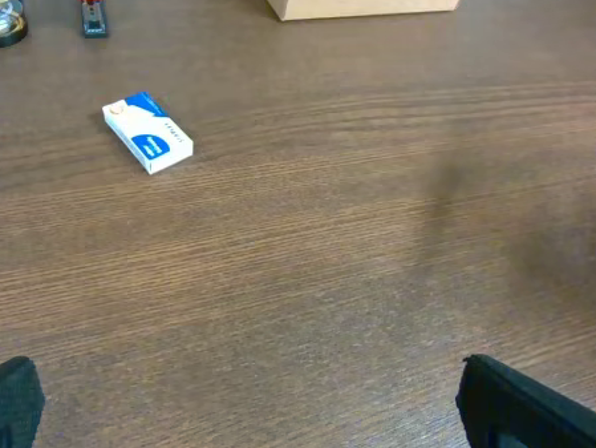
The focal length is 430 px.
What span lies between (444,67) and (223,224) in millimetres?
259

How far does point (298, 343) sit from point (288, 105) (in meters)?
0.175

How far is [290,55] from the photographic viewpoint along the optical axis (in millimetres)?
348

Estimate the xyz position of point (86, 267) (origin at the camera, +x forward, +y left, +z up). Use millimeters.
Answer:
(207, 106, -22)

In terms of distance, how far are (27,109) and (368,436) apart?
269 mm

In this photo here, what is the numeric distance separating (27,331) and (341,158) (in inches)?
8.21

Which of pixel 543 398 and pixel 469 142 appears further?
pixel 469 142

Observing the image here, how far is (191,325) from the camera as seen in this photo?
0.205 meters

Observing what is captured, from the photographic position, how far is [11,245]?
0.204 meters

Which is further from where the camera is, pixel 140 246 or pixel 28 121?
pixel 28 121

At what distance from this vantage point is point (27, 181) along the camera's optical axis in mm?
227

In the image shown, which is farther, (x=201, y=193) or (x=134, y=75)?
(x=134, y=75)

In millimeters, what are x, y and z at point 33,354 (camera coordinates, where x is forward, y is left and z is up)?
(179, 117, -58)

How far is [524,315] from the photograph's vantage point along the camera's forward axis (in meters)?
0.255

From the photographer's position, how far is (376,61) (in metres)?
0.368

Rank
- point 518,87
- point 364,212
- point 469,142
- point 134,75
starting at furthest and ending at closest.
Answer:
point 518,87 > point 469,142 > point 134,75 > point 364,212

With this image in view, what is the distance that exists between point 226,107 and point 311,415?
0.670ft

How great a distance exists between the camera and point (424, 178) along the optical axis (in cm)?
29.9

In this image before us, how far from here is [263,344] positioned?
208 mm

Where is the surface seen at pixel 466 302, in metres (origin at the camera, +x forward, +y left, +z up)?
(0.250, -0.093, -0.044)

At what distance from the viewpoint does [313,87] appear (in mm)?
331

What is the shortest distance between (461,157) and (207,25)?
224 millimetres

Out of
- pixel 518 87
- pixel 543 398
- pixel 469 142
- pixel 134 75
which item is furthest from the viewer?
pixel 518 87
